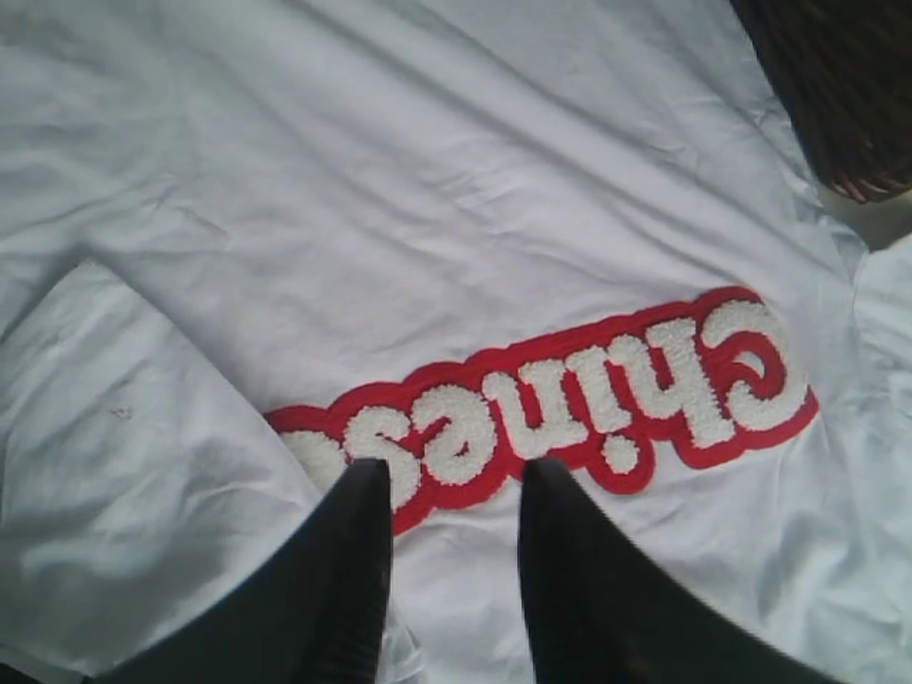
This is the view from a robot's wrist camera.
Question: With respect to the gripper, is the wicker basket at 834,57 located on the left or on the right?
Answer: The answer is right.

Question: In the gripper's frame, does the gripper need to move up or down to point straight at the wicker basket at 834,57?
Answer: Move up.

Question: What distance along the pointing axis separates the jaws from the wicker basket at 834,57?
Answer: Around 343 mm forward.

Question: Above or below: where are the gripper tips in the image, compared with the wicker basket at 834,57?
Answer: The gripper tips appear below the wicker basket at 834,57 in the image.

